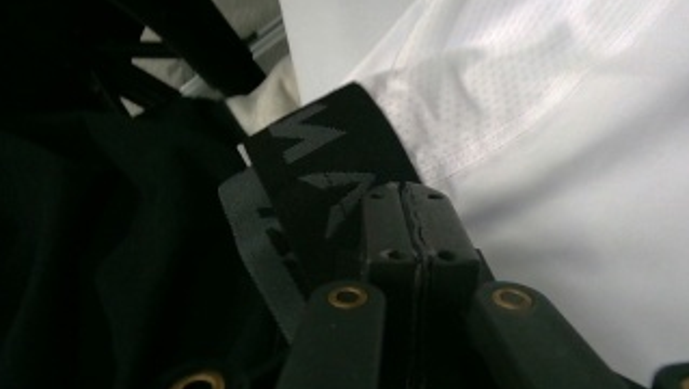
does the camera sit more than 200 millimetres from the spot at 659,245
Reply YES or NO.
NO
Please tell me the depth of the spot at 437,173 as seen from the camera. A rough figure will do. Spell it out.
one hundred forty-one millimetres
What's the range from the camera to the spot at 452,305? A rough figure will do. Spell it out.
seventy-nine millimetres
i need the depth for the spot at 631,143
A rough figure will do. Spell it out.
one hundred eighteen millimetres
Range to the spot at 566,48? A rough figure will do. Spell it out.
one hundred thirty-six millimetres
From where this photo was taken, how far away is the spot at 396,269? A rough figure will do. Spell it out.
seventy-eight millimetres
